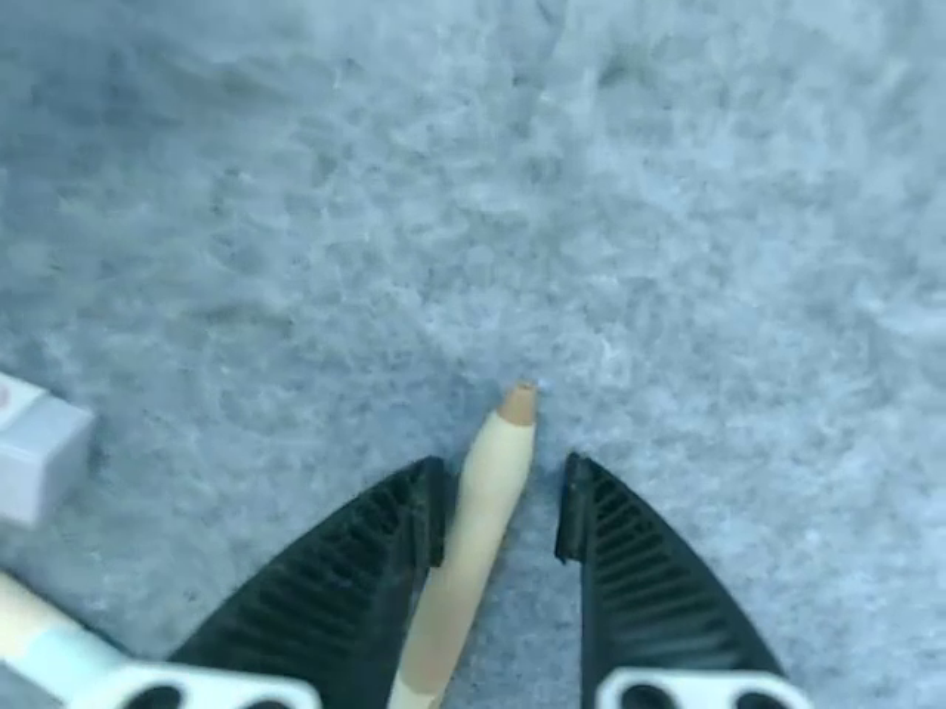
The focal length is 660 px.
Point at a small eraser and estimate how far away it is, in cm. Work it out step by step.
Location: (45, 432)
Endpoints: (47, 392), (47, 517)
Apparent size = 517 − 392 = 125 px
True size ≈ 2.1 cm
Depth = focal length × true size / apparent size = 660 × 2.1 / 125 = 11.1 cm
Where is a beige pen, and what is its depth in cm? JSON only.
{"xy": [497, 464], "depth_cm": 11.4}
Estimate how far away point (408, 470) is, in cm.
11.8
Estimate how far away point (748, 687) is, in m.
0.074
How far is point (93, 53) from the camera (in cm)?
9.6
